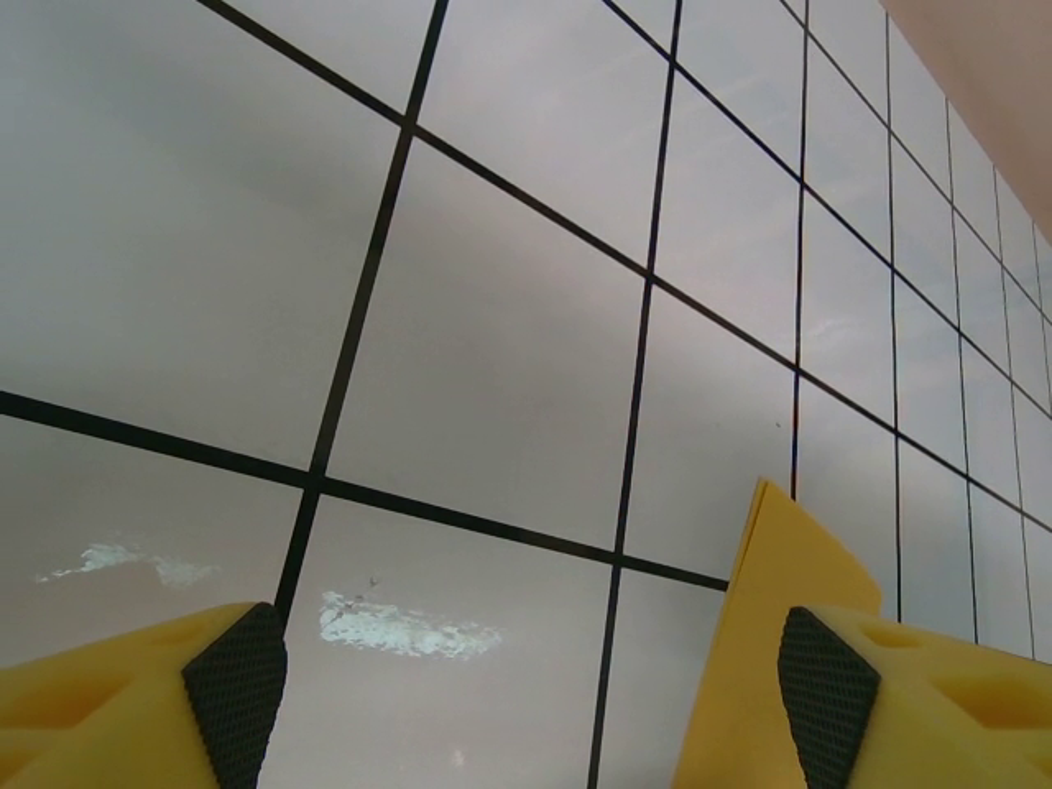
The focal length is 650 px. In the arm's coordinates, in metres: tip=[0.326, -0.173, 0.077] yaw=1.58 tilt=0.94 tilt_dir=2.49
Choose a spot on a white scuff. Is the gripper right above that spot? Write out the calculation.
White scuff: pixel (355, 623)
Going straight down, the gripper lands at: (333, 602)
Gap right in the picture ≈ 0.006 m
Gap up in the picture ≈ -0.005 m
Picture right, in the arm's axes = (cos(yaw), sin(yaw)) = (cos(1.58), sin(1.58)) = (-0.009, 1.000)
Picture up, in the arm's axes = (-sin(yaw), cos(yaw)) = (-1.000, -0.009)
Move = gap right × picture right + gap up × picture up = 0.006 × (-0.009, 1.000) + (-0.005) × (-1.000, -0.009) = (0.005, 0.006) m
New position = tip + move = (0.326, -0.173) + (0.005, 0.006) = (0.331, -0.167) m
Length of the move = √(0.005² + 0.006²) = 0.008 m
Lined up (within 0.02 m)? 0.008 < 0.02, so yes
